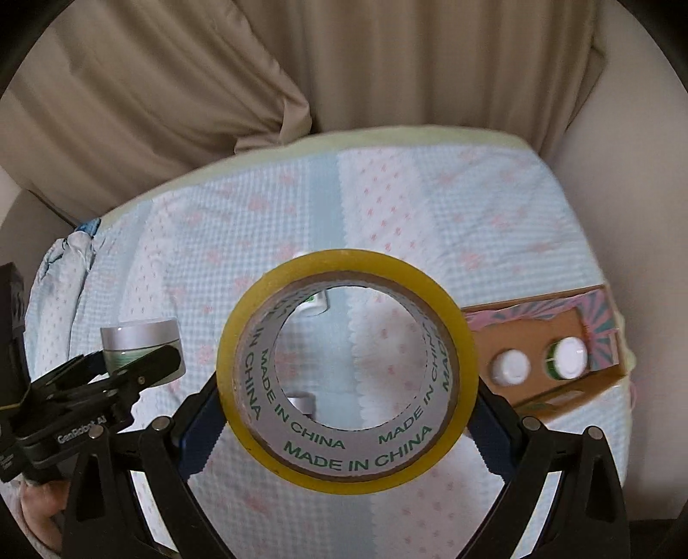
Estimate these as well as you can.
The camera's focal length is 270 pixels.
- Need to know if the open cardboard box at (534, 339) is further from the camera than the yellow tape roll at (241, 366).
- Yes
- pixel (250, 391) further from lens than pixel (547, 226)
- No
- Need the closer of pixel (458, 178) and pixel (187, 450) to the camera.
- Pixel (187, 450)
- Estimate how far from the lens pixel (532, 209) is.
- Around 44.1 centimeters
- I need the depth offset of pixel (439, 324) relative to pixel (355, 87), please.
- Around -43.6 centimeters
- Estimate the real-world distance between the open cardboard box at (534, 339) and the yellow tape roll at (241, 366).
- Around 44.2 centimeters
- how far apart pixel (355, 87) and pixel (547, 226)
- Around 57.0 centimeters
